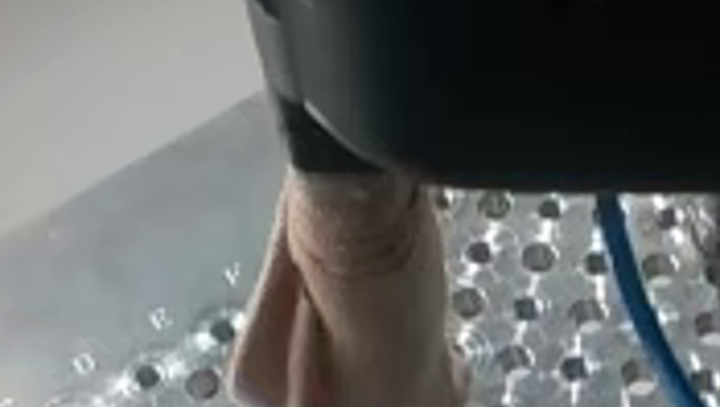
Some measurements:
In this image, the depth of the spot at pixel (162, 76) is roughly 53.4 in.
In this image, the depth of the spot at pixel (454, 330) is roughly 11.2 in.
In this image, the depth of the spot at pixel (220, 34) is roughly 54.0 in.
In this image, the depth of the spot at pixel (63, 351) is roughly 12.2 in.
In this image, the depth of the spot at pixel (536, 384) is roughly 10.6 in.
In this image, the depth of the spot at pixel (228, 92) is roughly 52.0 in.
